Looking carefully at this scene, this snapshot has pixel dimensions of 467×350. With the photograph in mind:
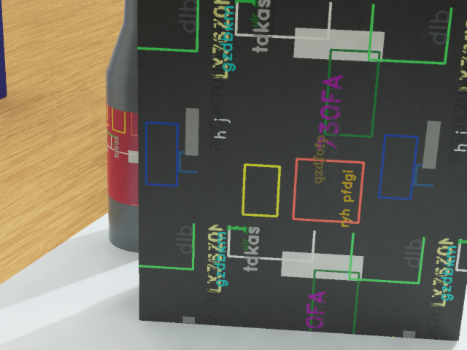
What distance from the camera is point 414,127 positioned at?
23.16 inches

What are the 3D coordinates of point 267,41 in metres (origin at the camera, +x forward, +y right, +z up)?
(0.574, 0.020, 0.080)

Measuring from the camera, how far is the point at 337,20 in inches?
22.31

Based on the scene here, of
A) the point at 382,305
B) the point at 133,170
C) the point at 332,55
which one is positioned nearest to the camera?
the point at 332,55

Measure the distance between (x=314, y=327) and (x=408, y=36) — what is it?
0.681 feet

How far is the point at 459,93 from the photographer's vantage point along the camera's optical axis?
1.897ft

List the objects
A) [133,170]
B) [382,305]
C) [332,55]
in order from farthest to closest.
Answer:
[133,170] → [382,305] → [332,55]

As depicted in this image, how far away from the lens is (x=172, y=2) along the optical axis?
0.569 metres

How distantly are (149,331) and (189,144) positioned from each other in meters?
0.134

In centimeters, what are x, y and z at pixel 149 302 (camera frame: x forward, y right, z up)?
(64.7, -5.7, -8.6)

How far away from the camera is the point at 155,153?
606 mm

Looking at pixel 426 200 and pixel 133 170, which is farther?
pixel 133 170

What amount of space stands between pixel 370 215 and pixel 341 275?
47 millimetres

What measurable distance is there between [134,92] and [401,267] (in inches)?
9.09

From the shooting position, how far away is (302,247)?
62.4 cm

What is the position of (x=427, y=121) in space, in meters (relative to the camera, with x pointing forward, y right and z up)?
(0.586, 0.119, 0.033)

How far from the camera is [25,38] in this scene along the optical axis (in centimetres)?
418.1

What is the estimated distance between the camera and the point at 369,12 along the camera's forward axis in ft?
1.849

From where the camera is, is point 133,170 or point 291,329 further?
point 133,170

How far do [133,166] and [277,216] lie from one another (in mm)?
151

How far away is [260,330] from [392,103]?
0.181 meters

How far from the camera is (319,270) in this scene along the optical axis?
63.0 cm
